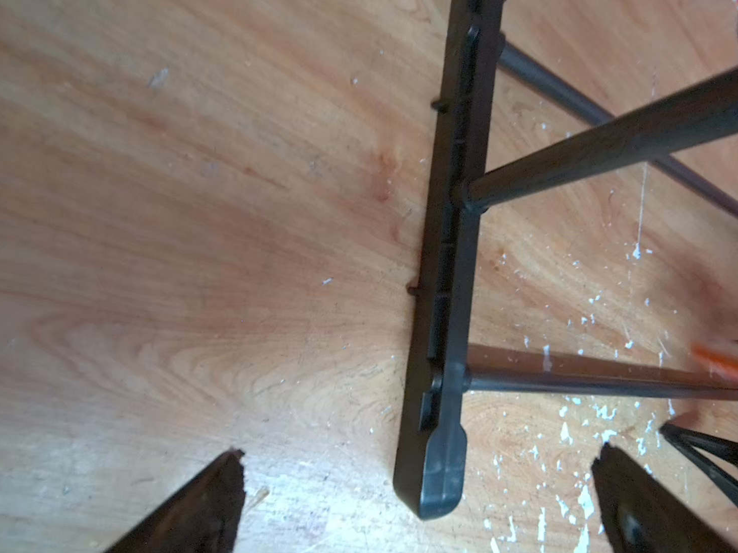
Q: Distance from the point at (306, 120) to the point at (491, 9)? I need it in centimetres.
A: 12.4 centimetres.
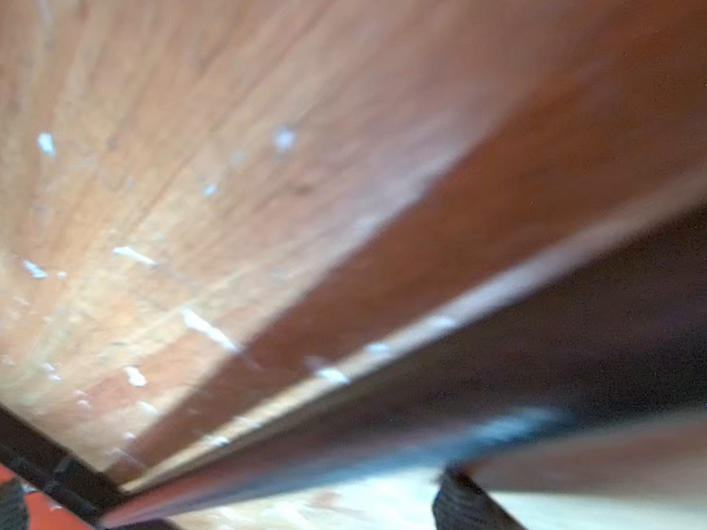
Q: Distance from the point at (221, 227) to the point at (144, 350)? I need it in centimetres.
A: 6.2 centimetres.
